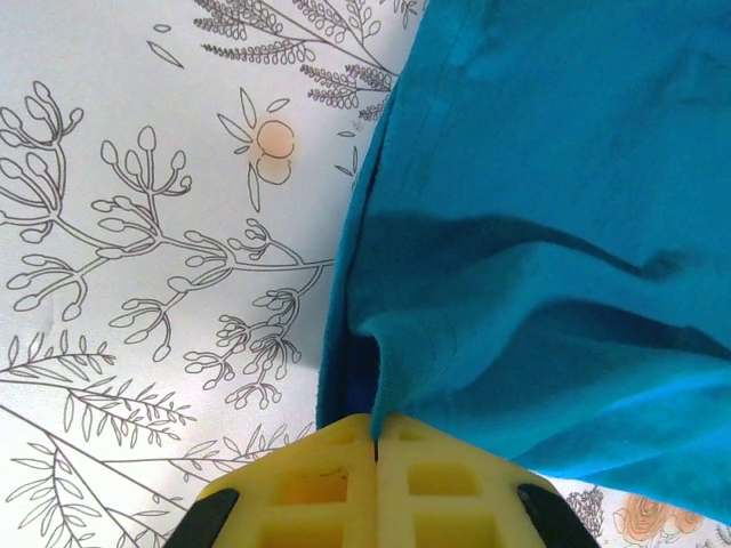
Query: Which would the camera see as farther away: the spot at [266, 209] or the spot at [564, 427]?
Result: the spot at [564, 427]
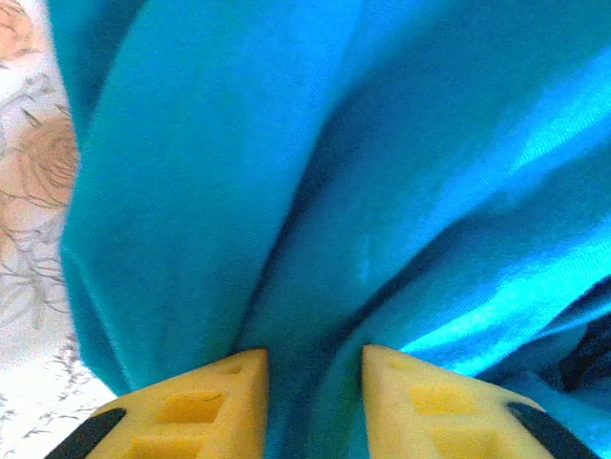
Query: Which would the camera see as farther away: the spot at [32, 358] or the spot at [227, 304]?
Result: the spot at [32, 358]
